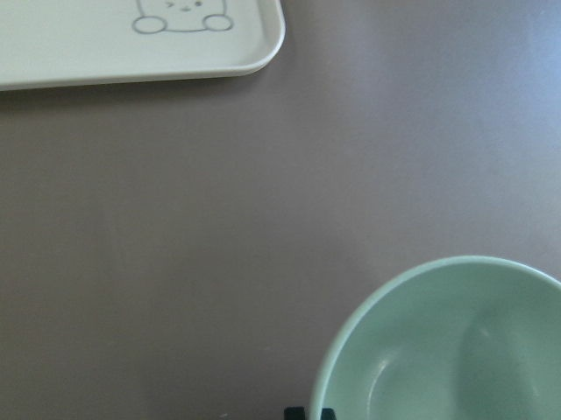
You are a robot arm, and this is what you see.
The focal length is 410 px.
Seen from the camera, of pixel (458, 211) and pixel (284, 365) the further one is pixel (458, 211).
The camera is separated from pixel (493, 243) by 10.5 in.
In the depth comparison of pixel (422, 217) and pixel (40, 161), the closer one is pixel (40, 161).
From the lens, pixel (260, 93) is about 9.9 in away.
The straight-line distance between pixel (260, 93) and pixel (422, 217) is 5.0 in.
